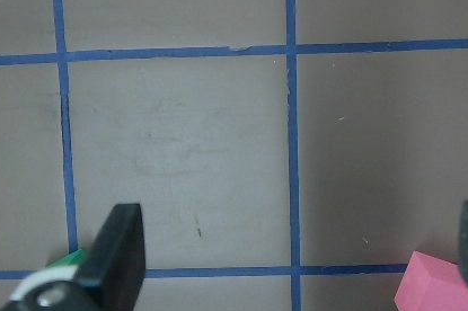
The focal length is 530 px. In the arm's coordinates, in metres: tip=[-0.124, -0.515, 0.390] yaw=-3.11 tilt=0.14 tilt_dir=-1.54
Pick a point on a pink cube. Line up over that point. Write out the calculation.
Pink cube: at (440, 310)
Spot straight below the gripper: (283, 96)
Error right in the picture ~ 0.145 m
Error up in the picture ~ -0.202 m
Picture right, in the arm's axes = (cos(yaw), sin(yaw)) = (cos(-3.11), sin(-3.11)) = (-1.000, -0.032)
Picture up, in the arm's axes = (-sin(yaw), cos(yaw)) = (0.032, -1.000)
Move = error right * picture right + error up * picture up = 0.145 * (-1.000, -0.032) + (-0.202) * (0.032, -1.000) = (-0.151, 0.197) m
New position = tip + move = (-0.124, -0.515) + (-0.151, 0.197) = (-0.275, -0.318) m
Distance to move = sqrt((-0.151)**2 + 0.197**2) = 0.248 m
Lined up already (within 0.02 m)? 0.248 >= 0.02, so no
